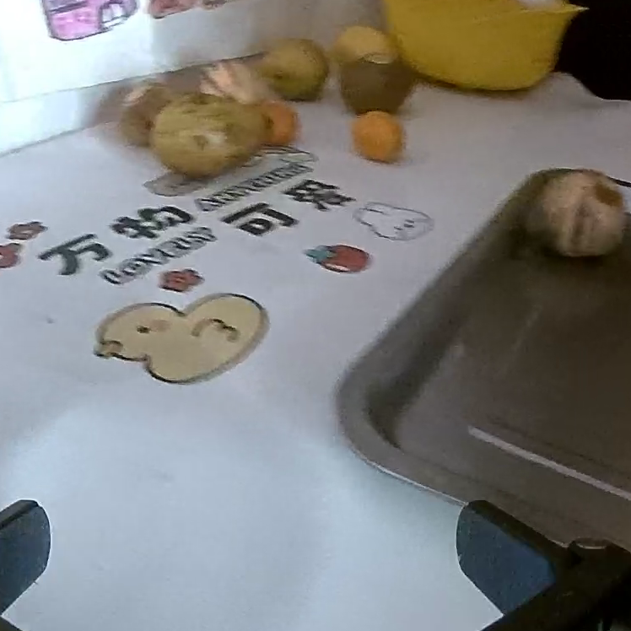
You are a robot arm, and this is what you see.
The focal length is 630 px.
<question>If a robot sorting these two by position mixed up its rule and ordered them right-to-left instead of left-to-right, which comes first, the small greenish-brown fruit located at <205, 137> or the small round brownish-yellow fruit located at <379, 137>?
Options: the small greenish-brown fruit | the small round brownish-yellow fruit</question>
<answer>the small round brownish-yellow fruit</answer>
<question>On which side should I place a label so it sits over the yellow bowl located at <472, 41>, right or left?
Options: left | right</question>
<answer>right</answer>
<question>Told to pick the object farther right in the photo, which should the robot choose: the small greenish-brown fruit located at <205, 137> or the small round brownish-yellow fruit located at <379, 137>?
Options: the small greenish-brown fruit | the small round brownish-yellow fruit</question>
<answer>the small round brownish-yellow fruit</answer>
